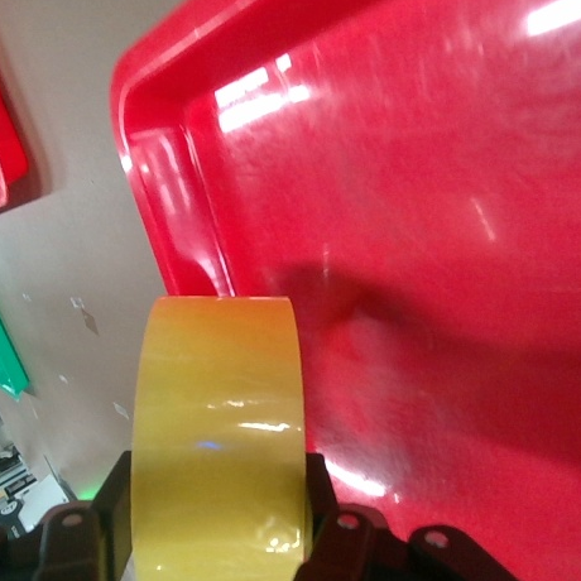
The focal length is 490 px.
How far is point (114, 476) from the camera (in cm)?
13.9
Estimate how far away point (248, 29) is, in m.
0.164
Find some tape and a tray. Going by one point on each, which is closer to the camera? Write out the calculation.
Tape: at (217, 412), depth ≈ 13.0 cm
Tray: at (457, 249), depth ≈ 16.2 cm
Compare the depths: 13.0 < 16.2
Closer to the camera: tape
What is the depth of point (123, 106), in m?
0.226
